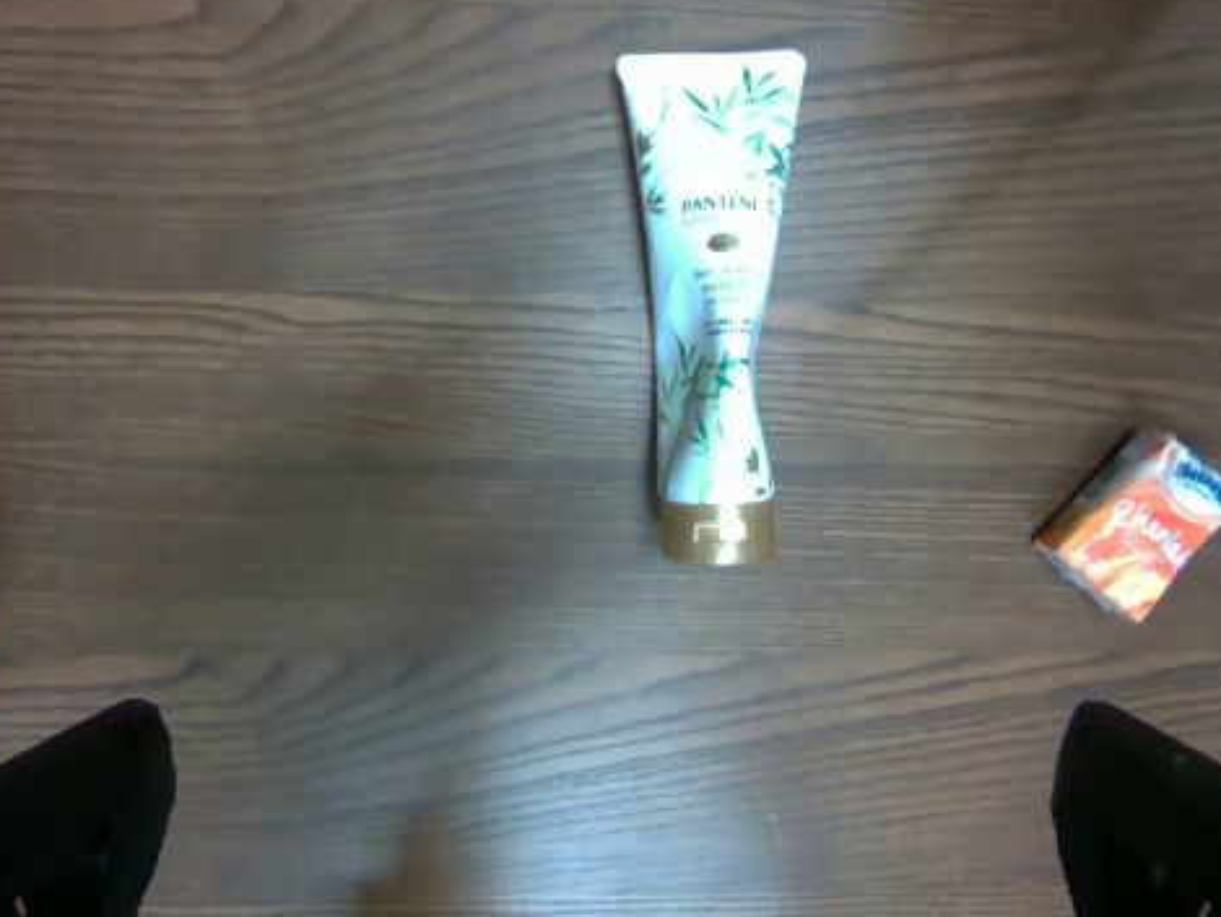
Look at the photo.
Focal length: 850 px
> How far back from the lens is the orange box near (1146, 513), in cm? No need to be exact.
roughly 36 cm
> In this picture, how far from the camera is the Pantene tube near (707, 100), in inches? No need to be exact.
roughly 14 in
